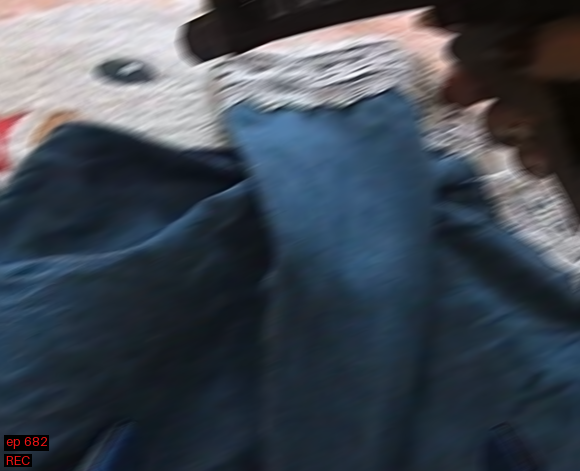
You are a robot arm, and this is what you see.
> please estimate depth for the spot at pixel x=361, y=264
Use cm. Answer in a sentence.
The estimated depth of the spot at pixel x=361, y=264 from the camera is 15.9 centimeters.
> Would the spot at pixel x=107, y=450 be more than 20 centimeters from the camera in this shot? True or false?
false
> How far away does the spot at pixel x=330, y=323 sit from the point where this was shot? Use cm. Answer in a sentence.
The distance between the lens and the spot at pixel x=330, y=323 is 14.0 centimeters.
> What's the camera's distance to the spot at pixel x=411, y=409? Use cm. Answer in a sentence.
The spot at pixel x=411, y=409 is at a depth of 14.4 centimeters.
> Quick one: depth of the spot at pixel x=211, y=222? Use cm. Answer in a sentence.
The camera sees the spot at pixel x=211, y=222 at a depth of 15.3 centimeters.
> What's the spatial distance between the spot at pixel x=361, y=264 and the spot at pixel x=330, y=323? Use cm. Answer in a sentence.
Measured in 3D, the distance from the spot at pixel x=361, y=264 to the spot at pixel x=330, y=323 is 2.8 centimeters.
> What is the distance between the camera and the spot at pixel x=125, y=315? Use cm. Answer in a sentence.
The estimated depth of the spot at pixel x=125, y=315 from the camera is 11.8 centimeters.
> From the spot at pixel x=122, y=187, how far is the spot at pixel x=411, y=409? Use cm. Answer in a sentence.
The spot at pixel x=122, y=187 and the spot at pixel x=411, y=409 sit about 12.2 centimeters from each other.
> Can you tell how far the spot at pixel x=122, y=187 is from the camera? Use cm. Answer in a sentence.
By my estimate, the spot at pixel x=122, y=187 is 17.0 centimeters from the camera.
